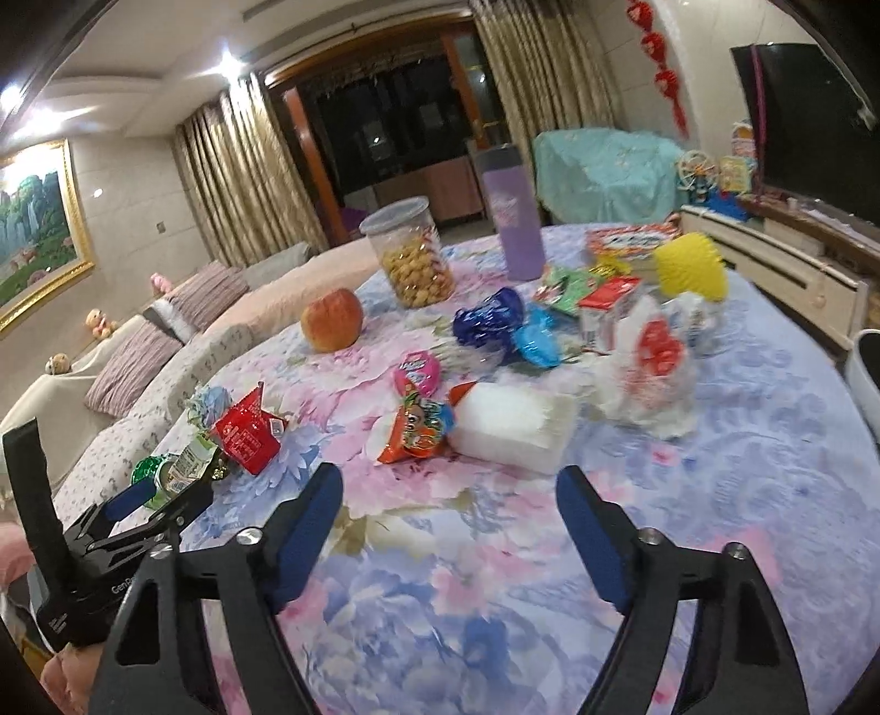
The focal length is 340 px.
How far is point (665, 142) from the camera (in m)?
1.312
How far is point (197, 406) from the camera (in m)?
0.344
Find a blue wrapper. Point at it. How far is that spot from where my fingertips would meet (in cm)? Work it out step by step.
Where the fingertips would meet: pixel (449, 471), depth ≈ 12.9 cm
Blue wrapper: pixel (496, 319), depth ≈ 28.2 cm
Ahead = object depth - fingertip depth = 28.2 - 12.9 = 15.3 cm
Right of the fingertips ≈ 4.1 cm
Down from the fingertips ≈ -8.6 cm
Total distance = sqrt(ahead^2 + right^2 + down^2) = sqrt(15.3^2 + 4.1^2 + (-8.6)^2) = 18.0 cm
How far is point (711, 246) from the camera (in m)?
0.263
